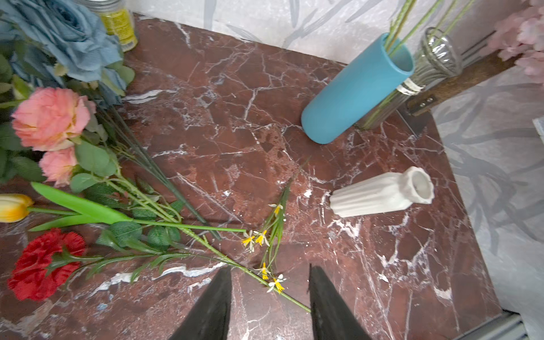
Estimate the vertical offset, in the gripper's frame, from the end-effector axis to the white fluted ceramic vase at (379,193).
Down 8.4 cm
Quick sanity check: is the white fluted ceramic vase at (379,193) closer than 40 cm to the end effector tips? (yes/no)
Yes
